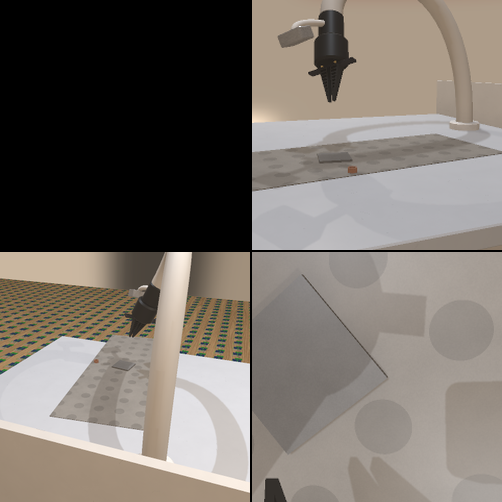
- Distance of point (425, 320) from camera < 10 centimeters?
- No.
- How far is point (294, 493) away from the tile at (298, 365), in centimeters?
- 6.8 centimeters.
- What distance separates the tile at (298, 365) from the camera, in centimeters?
- 22.5 centimeters.
- Tell me if point (368, 324) is beyond 40 centimeters from the camera.
- No.
- Need depth of point (475, 443) from the camera. Give it in centimeters.
- 22.9 centimeters.
- Please verify whether the lens is less than 10 centimeters from point (379, 485).
- No.
